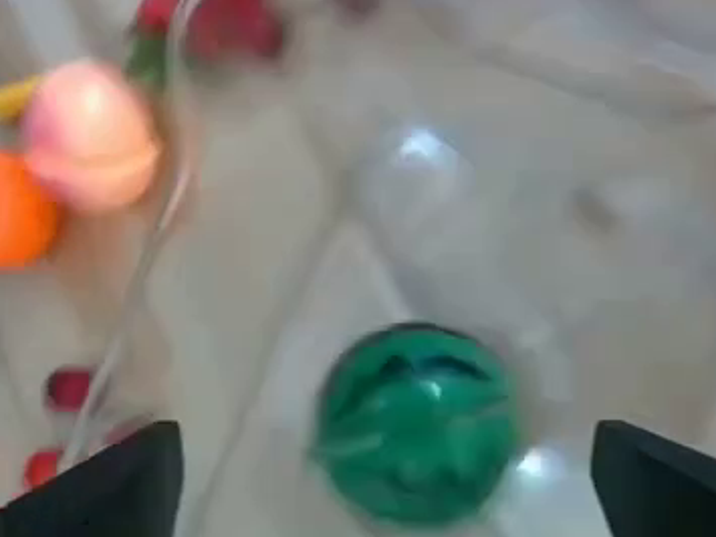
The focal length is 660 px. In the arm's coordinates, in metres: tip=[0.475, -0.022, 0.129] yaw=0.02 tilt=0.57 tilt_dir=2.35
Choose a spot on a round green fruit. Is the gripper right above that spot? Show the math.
Round green fruit: at (416, 420)
Going straight down, the gripper lands at: (527, 405)
Offset right in the picture ≈ -0.030 m
Offset up in the picture ≈ -0.004 m
Picture right, in the arm's axes = (cos(yaw), sin(yaw)) = (cos(0.02), sin(0.02)) = (1.000, 0.020)
Picture up, in the arm's axes = (-sin(yaw), cos(yaw)) = (-0.020, 1.000)
Move = offset right * picture right + offset up * picture up = -0.030 * (1.000, 0.020) + (-0.004) * (-0.020, 1.000) = (-0.030, -0.005) m
Target = tip + move = (0.475, -0.022) + (-0.030, -0.005) = (0.445, -0.027) m
Distance to move = sqrt((-0.030)^2 + (-0.005)^2) = 0.030 m
Lined up (within 0.02 m)? 0.030 >= 0.02, so no
